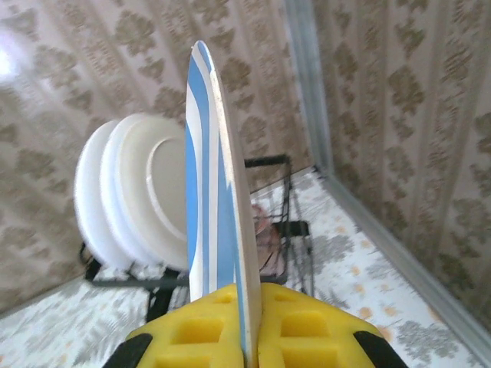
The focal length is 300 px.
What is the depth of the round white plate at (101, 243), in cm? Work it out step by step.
Real size ~ 14.7 cm
Opposite edges: (92, 134), (106, 264)
Size in the image = sqrt((106 - 92)**2 + (264 - 134)**2) = 131 px
Depth = focal length * real size / size in the image = 300 * 14.7 / 131 = 33.7 cm
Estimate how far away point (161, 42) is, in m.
0.52
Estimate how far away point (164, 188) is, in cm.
34.1
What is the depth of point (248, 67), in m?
0.60
